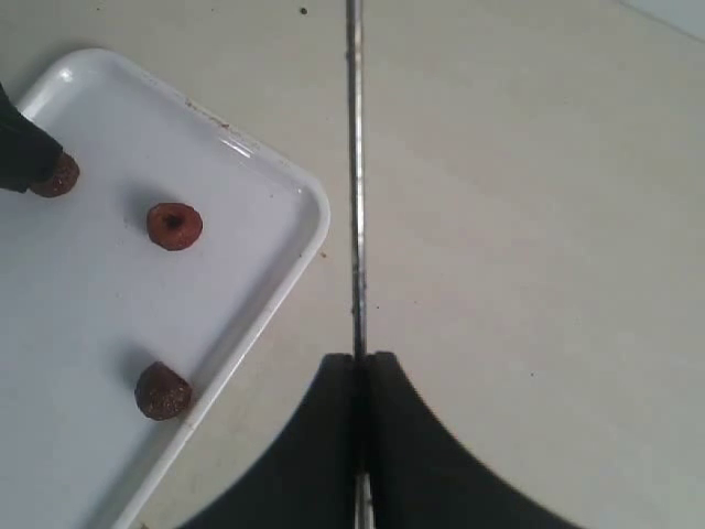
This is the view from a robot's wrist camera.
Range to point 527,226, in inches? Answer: 12.4 in
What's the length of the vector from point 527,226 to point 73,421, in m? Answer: 0.267 m
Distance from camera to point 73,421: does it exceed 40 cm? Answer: No
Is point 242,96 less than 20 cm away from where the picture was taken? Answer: No
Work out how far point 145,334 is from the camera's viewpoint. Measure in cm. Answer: 29.3 cm
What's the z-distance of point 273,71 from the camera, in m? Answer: 0.338 m
